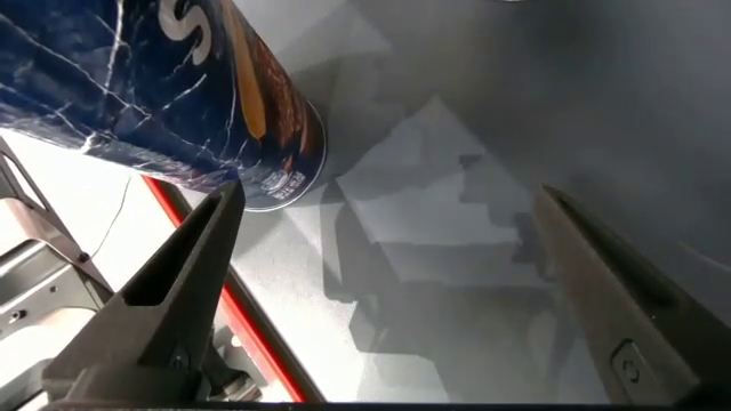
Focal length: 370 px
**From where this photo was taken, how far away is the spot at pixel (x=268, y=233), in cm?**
The spot at pixel (x=268, y=233) sits about 20.6 cm away.

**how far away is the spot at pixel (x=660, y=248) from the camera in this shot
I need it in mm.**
About 183 mm from the camera.

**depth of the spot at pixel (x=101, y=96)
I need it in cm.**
7.4 cm, roughly.

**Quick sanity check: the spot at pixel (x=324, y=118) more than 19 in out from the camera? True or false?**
false

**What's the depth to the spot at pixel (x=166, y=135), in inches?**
It's 3.7 in away.

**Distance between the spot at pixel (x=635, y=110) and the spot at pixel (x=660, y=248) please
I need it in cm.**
Straight line: 7.3 cm.

